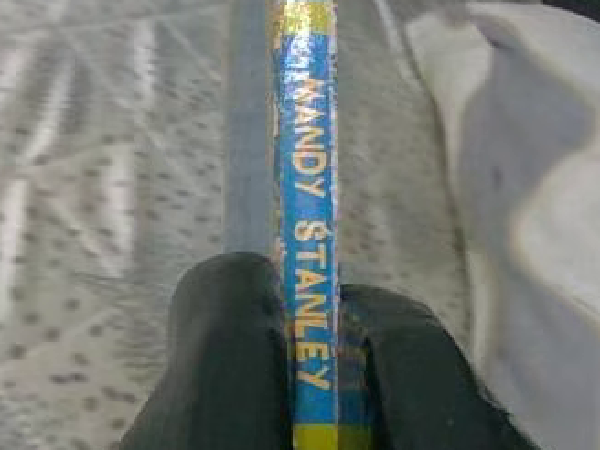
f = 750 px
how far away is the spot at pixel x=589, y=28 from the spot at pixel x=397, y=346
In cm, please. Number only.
71.7

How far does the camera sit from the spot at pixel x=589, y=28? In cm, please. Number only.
71.4

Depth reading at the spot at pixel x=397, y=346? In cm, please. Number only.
7.5

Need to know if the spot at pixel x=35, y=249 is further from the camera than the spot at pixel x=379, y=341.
yep

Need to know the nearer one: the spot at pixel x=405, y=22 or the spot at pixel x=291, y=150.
spot at pixel x=291, y=150

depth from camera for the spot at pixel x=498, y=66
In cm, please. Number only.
66.2

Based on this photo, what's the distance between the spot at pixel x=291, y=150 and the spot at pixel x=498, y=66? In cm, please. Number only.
60.5

